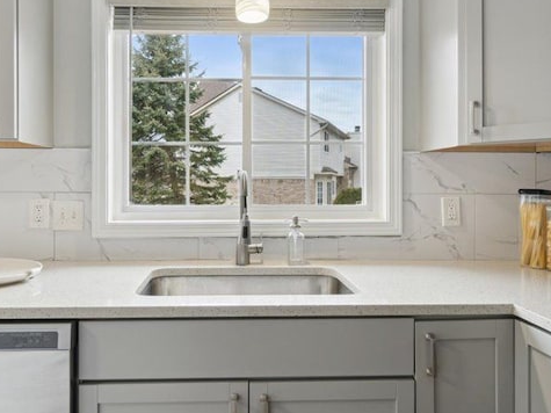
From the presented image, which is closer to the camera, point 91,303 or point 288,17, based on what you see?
point 91,303

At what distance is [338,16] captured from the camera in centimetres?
194

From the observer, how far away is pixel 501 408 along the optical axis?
1378 mm

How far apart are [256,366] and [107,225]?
93 centimetres

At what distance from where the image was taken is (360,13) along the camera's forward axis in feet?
6.41

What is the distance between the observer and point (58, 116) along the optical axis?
1852 mm

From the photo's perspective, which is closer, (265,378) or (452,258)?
(265,378)

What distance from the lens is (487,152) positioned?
2.00m

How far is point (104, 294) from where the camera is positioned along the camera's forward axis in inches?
54.4

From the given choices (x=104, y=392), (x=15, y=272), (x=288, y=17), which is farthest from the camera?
(x=288, y=17)

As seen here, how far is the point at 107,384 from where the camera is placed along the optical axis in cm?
127

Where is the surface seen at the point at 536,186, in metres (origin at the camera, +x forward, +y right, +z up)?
(2.05, 1.12, 0.09)

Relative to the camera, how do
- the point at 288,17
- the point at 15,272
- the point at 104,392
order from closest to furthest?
the point at 104,392 < the point at 15,272 < the point at 288,17

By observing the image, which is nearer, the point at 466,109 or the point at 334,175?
the point at 466,109

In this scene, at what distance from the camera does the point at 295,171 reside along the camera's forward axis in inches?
82.5

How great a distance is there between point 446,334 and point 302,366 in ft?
1.37

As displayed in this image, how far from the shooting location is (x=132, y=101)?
1.98 metres

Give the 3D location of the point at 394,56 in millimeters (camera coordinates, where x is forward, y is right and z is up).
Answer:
(1975, 512, 647)

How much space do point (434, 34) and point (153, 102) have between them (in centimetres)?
121

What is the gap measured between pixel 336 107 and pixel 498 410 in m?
1.30

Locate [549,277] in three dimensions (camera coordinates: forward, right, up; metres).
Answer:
(1.71, 0.97, -0.25)

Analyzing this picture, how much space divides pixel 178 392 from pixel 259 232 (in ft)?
2.68

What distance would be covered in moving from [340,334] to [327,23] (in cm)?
129
